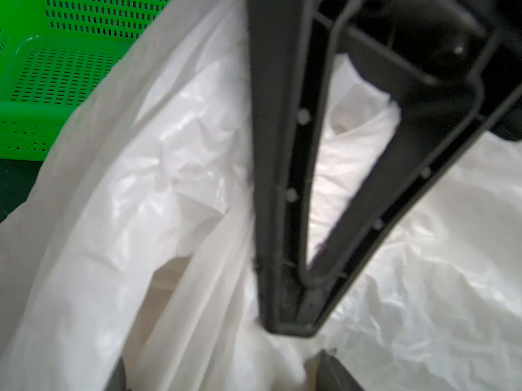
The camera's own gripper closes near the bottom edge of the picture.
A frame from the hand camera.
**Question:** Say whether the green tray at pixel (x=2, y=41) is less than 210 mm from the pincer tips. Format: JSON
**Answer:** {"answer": false}

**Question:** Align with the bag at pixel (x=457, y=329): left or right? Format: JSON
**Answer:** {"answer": "right"}

